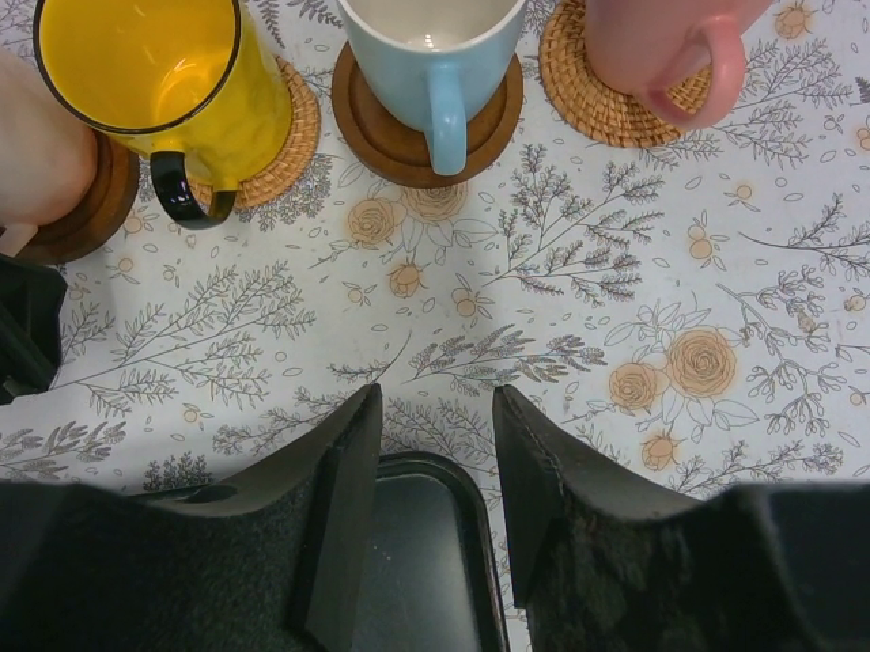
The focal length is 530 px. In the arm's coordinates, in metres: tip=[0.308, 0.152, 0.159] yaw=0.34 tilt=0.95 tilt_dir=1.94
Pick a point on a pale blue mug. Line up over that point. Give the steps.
Pale blue mug: pixel (432, 57)
Spot straight below the gripper: (449, 386)
Gap right in the picture ≈ -0.004 m
Gap up in the picture ≈ 0.127 m
Picture right, in the arm's axes = (cos(yaw), sin(yaw)) = (cos(0.34), sin(0.34)) = (0.943, 0.333)
Picture up, in the arm's axes = (-sin(yaw), cos(yaw)) = (-0.333, 0.943)
Move = gap right × picture right + gap up × picture up = -0.004 × (0.943, 0.333) + 0.127 × (-0.333, 0.943) = (-0.046, 0.118) m
Target = tip + move = (0.308, 0.152) + (-0.046, 0.118) = (0.262, 0.270) m
Distance to move = √((-0.046)² + 0.118²) = 0.127 m
Lined up before moving (within 0.02 m)? 0.127 ≥ 0.02, so no
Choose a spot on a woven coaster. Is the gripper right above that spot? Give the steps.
Woven coaster: pixel (605, 114)
Spot straight below the gripper: (449, 386)
Gap right in the picture ≈ 0.090 m
Gap up in the picture ≈ 0.155 m
Picture right, in the arm's axes = (cos(yaw), sin(yaw)) = (cos(0.34), sin(0.34)) = (0.943, 0.333)
Picture up, in the arm's axes = (-sin(yaw), cos(yaw)) = (-0.333, 0.943)
Move = gap right × picture right + gap up × picture up = 0.090 × (0.943, 0.333) + 0.155 × (-0.333, 0.943) = (0.033, 0.176) m
Target = tip + move = (0.308, 0.152) + (0.033, 0.176) = (0.341, 0.328) m
Distance to move = √(0.033² + 0.176²) = 0.179 m
Lined up (within 0.02 m)? 0.179 ≥ 0.02, so no
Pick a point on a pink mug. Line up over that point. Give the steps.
Pink mug: pixel (647, 46)
Spot straight below the gripper: (449, 386)
Gap right in the picture ≈ 0.093 m
Gap up in the picture ≈ 0.158 m
Picture right, in the arm's axes = (cos(yaw), sin(yaw)) = (cos(0.34), sin(0.34)) = (0.943, 0.333)
Picture up, in the arm's axes = (-sin(yaw), cos(yaw)) = (-0.333, 0.943)
Move = gap right × picture right + gap up × picture up = 0.093 × (0.943, 0.333) + 0.158 × (-0.333, 0.943) = (0.035, 0.180) m
Target = tip + move = (0.308, 0.152) + (0.035, 0.180) = (0.343, 0.332) m
Distance to move = √(0.035² + 0.180²) = 0.183 m
Lined up before moving (within 0.02 m)? 0.183 ≥ 0.02, so no
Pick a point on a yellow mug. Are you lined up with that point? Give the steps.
Yellow mug: pixel (177, 78)
Spot straight below the gripper: (449, 386)
Gap right in the picture ≈ -0.152 m
Gap up in the picture ≈ 0.172 m
Picture right, in the arm's axes = (cos(yaw), sin(yaw)) = (cos(0.34), sin(0.34)) = (0.943, 0.333)
Picture up, in the arm's axes = (-sin(yaw), cos(yaw)) = (-0.333, 0.943)
Move = gap right × picture right + gap up × picture up = -0.152 × (0.943, 0.333) + 0.172 × (-0.333, 0.943) = (-0.201, 0.112) m
Target = tip + move = (0.308, 0.152) + (-0.201, 0.112) = (0.107, 0.264) m
Distance to move = √((-0.201)² + 0.112²) = 0.230 m
Lined up (within 0.02 m)? 0.230 ≥ 0.02, so no
